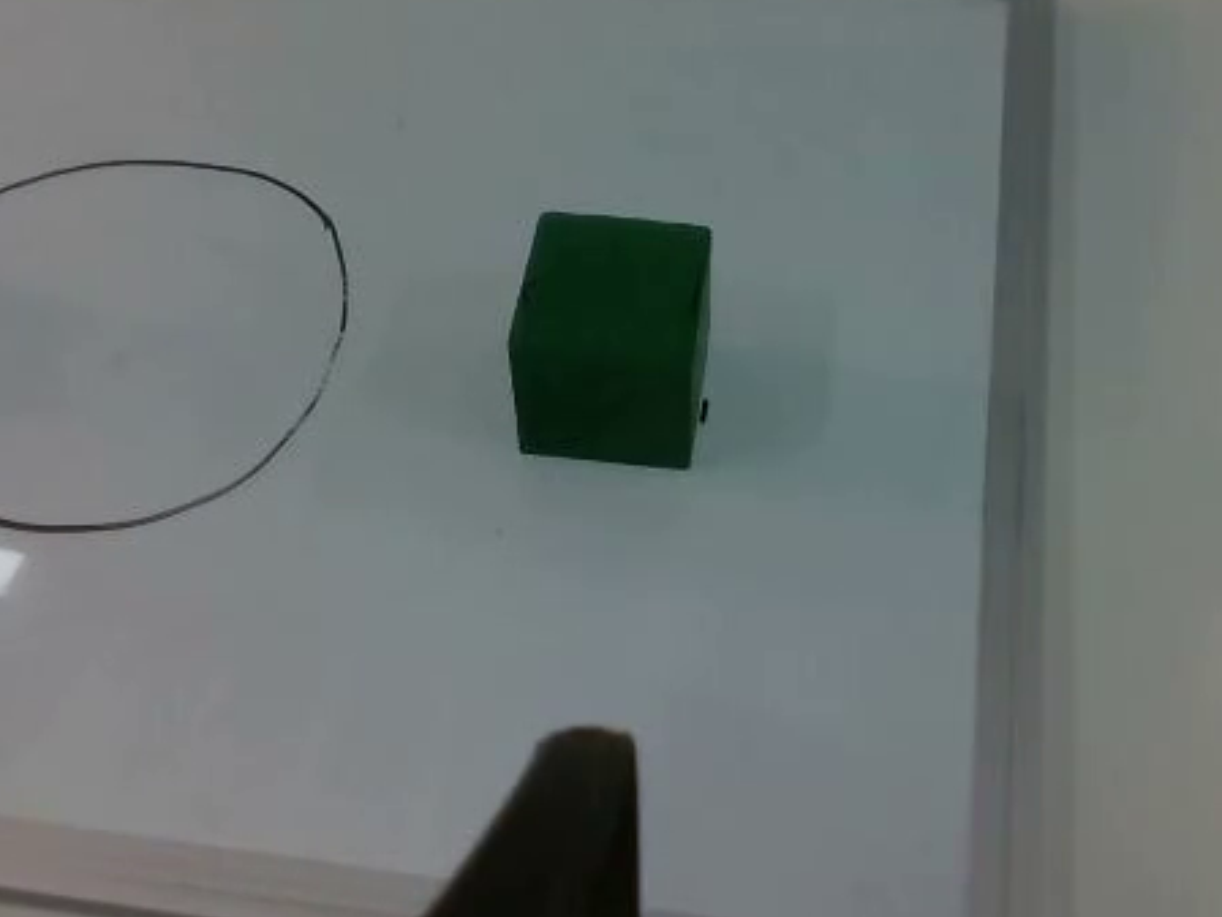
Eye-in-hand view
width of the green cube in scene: 5 cm.
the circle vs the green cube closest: The green cube.
